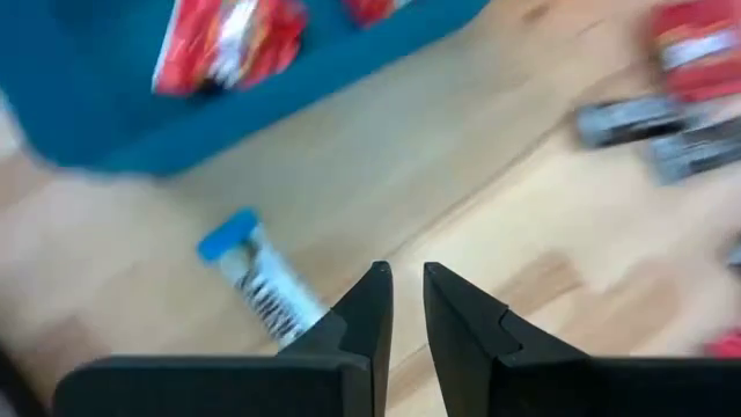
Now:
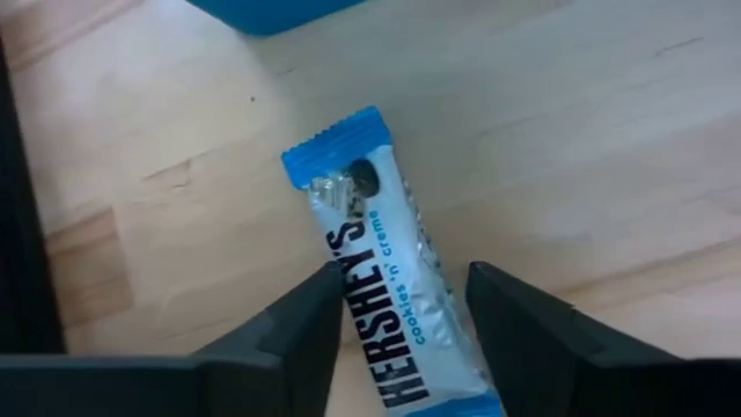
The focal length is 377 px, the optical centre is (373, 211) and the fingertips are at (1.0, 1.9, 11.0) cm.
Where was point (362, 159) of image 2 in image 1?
[246, 238]
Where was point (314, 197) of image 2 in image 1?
[224, 263]
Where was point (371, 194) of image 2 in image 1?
[255, 253]
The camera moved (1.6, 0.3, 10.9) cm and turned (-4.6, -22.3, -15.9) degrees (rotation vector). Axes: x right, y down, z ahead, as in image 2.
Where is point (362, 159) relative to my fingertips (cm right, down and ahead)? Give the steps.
In image 1: (246, 238)
Lens distortion: small, but the point shifts too little to triangulate reliably
Depth by eye: about 10.3 cm
Right of the camera = (x - centre x) * depth / focal length = (362 - 373) * 10.3 / 377 = -0.3 cm
Down from the camera = (y - centre y) * depth / focal length = (159 - 211) * 10.3 / 377 = -1.4 cm
From the fingertips = (right, down, depth) - fingertips = (-0.3, -1.4, 10.3) - (1.0, 1.9, 11.0) = (-1.3, -3.3, -0.7) cm
Between the fingers? no
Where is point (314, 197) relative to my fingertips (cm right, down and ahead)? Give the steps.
In image 1: (224, 263)
Lens distortion: small
Corrected for the turn = (224, 263) rotated by (4.6, 22.3, 15.9) degrees = (373, 210)
Disparity in x = 373 - 314 = 59 px
Pixels from centre = 373 - 373 = 0 px
Depth = (focal length * move right - pixels from centre * move ahead) / disparity = (377 * 1.6 - 0 * 10.9) / 59 = (603.2 - 0) / 59 = 603.2 / 59 = 10.2 cm
Right of the camera = (x - centre x) * depth / focal length = (314 - 373) * 10.2 / 377 = -1.6 cm
Down from the camera = (y - centre y) * depth / focal length = (197 - 211) * 10.2 / 377 = -0.4 cm
From the fingertips = (right, down, depth) - fingertips = (-1.6, -0.4, 10.2) - (1.0, 1.9, 11.0) = (-2.6, -2.3, -0.8) cm
Between the fingers? no
